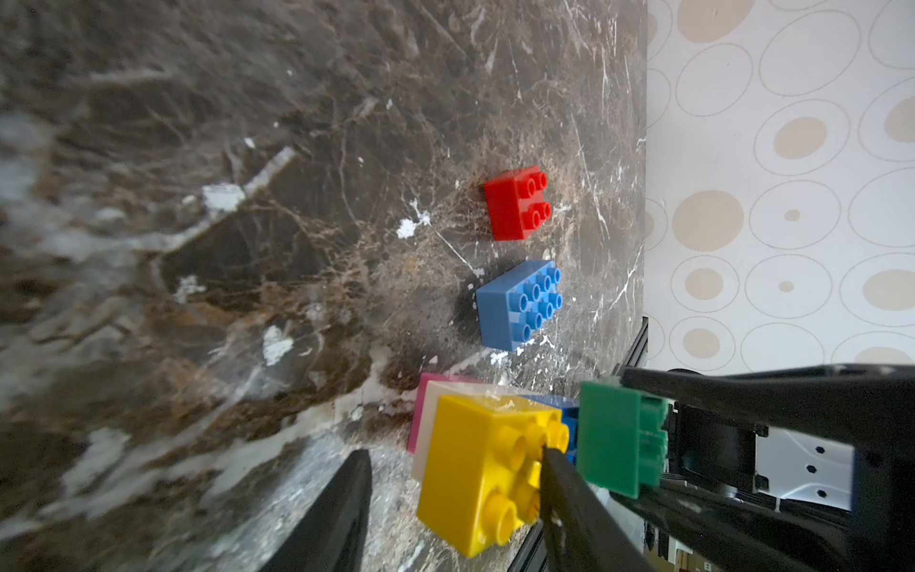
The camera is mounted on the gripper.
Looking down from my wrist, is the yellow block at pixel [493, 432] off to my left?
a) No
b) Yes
a
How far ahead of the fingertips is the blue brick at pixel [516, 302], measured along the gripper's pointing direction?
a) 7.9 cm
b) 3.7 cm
a
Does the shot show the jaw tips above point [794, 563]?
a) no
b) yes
b
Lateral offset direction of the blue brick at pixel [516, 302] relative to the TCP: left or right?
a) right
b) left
a
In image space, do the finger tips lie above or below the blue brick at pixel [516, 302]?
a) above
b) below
b
